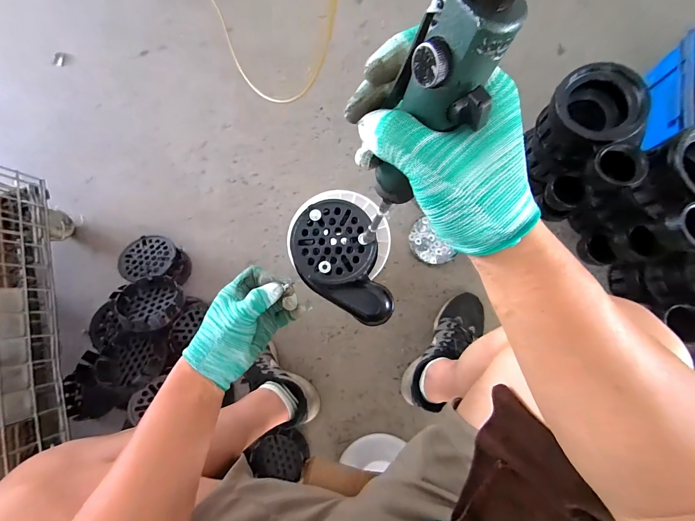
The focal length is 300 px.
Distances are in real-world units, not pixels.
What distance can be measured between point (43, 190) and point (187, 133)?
1.141ft

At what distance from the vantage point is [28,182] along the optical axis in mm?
649

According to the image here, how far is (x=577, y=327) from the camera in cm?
18.7

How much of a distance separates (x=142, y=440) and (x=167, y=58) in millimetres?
990

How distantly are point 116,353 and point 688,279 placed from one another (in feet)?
3.808

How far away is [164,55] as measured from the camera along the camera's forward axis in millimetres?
844

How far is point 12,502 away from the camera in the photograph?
0.897 ft

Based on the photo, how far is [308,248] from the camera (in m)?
0.470

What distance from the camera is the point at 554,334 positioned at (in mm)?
198

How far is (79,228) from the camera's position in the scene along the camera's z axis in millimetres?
816

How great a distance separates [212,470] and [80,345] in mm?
606

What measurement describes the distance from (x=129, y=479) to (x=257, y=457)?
0.519 m

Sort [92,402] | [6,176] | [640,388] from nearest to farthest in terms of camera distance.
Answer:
[640,388] < [6,176] < [92,402]

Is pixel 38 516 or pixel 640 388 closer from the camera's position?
pixel 640 388

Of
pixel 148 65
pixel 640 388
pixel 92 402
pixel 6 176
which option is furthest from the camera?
pixel 148 65

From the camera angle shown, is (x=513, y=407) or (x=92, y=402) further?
(x=92, y=402)

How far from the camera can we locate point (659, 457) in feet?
0.619

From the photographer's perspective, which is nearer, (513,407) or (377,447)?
(513,407)

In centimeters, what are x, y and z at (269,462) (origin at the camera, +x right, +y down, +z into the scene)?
(-18.4, 48.0, 70.0)

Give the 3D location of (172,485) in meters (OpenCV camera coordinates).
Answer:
(-0.160, 0.205, 0.269)

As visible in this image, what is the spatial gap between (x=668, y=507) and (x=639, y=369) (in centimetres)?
9.3

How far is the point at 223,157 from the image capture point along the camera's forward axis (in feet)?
2.673

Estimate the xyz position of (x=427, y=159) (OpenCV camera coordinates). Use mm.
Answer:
(44, -55, 161)
